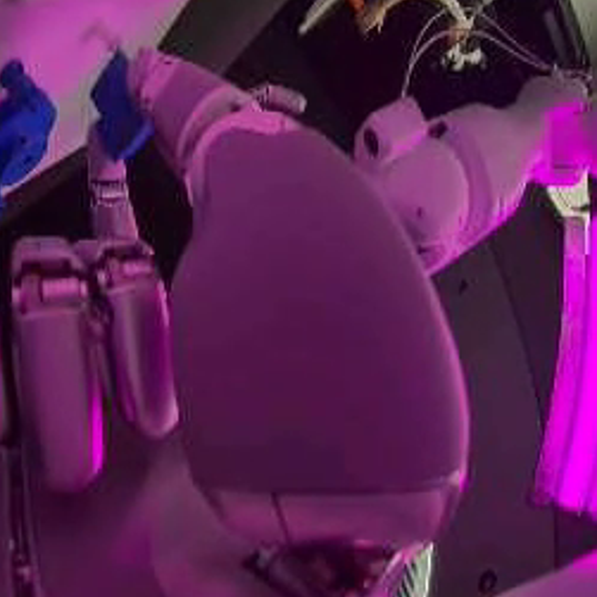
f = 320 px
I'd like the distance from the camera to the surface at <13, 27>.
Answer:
3 in
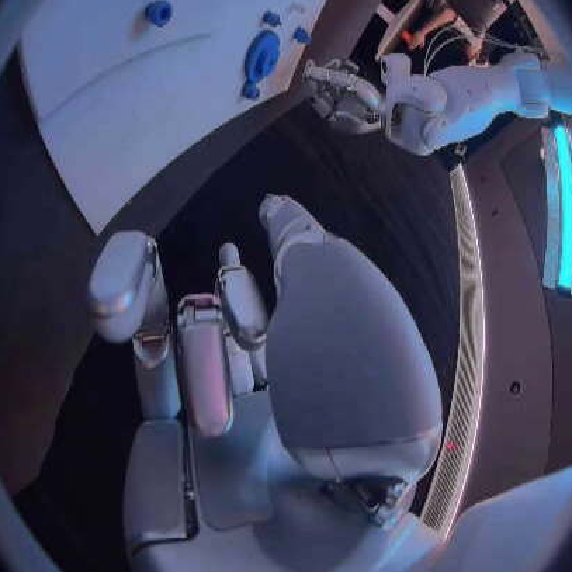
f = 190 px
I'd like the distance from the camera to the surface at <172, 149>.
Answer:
6 in
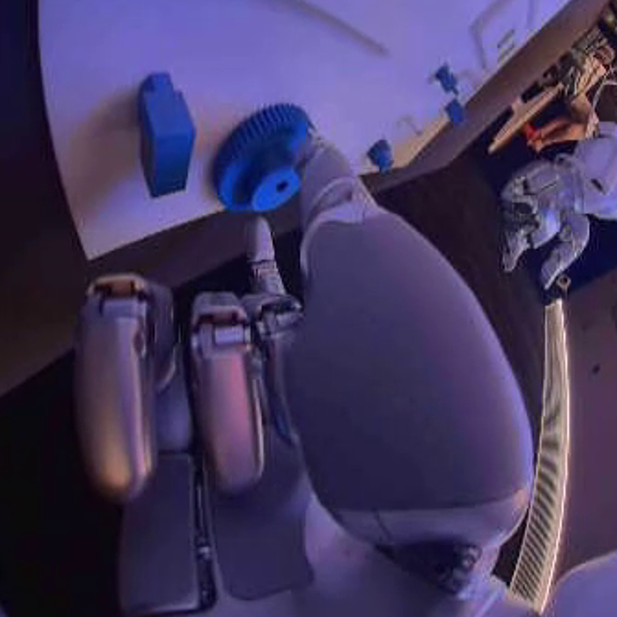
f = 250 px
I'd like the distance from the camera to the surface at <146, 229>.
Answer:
5 in
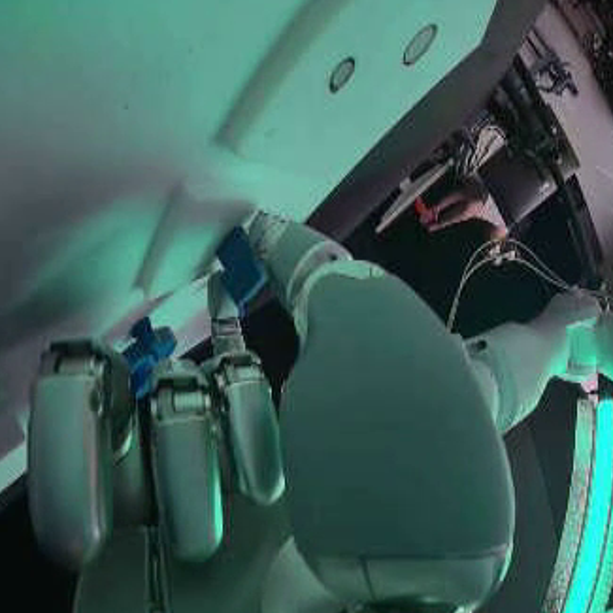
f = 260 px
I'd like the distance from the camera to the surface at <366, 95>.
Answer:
4 in
